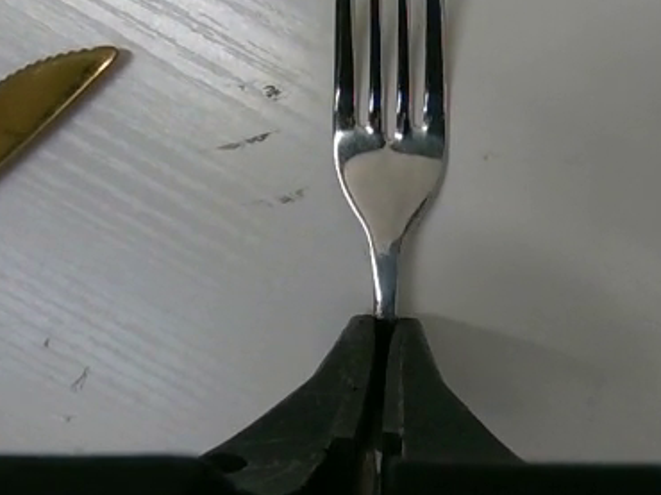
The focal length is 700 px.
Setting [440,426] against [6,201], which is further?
[6,201]

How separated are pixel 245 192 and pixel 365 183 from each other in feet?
0.083

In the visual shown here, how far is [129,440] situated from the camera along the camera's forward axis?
16.6cm

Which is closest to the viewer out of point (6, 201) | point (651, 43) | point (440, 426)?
point (440, 426)

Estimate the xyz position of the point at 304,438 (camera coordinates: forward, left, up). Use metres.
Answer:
(0.084, 0.003, -0.022)

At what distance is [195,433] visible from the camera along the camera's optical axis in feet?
0.537

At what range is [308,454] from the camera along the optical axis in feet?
0.258

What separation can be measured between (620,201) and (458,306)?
0.041 m

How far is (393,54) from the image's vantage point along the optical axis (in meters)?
0.140

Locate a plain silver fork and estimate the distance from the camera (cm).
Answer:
(390,184), 14.5 cm

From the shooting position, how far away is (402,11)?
138 mm

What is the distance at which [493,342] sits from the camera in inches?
5.88

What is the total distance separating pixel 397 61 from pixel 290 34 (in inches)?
0.87

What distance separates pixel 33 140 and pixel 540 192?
4.19 inches

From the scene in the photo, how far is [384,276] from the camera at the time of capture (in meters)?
0.148

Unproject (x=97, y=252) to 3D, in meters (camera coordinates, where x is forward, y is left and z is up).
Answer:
(0.158, 0.050, -0.001)

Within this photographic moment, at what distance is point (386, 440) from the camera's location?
83mm

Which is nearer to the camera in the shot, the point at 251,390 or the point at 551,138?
the point at 551,138
